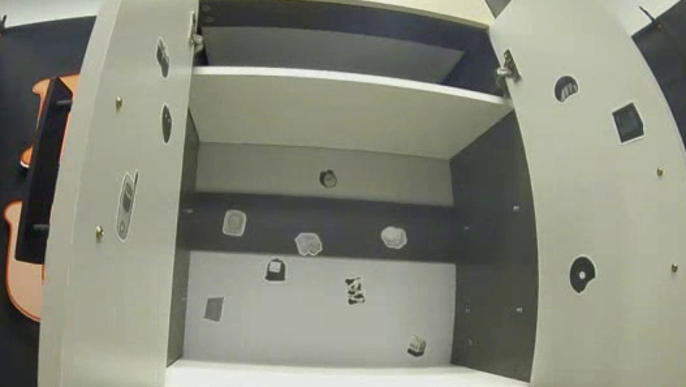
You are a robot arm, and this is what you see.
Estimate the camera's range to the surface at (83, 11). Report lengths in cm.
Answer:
Approx. 120.1 cm.
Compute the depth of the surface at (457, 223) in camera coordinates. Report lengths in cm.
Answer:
Approx. 92.0 cm.
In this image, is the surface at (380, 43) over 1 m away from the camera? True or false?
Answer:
False.
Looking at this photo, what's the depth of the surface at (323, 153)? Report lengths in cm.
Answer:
Approx. 92.4 cm.
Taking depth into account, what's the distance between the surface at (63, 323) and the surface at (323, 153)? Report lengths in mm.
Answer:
Approx. 776 mm.
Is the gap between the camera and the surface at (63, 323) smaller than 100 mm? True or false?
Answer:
False.
